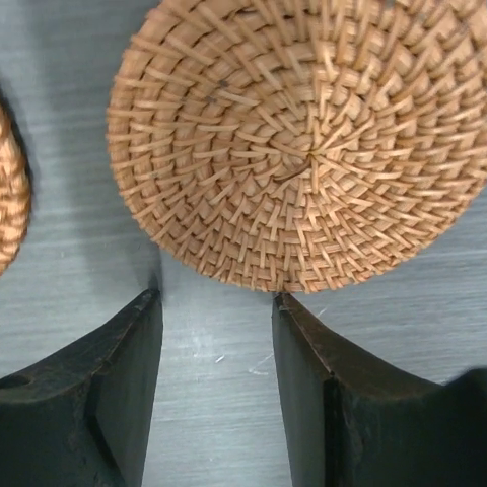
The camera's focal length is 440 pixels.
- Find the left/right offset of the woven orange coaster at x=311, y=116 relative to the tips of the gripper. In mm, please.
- right by 23 mm
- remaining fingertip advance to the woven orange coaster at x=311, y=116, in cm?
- 0.7 cm
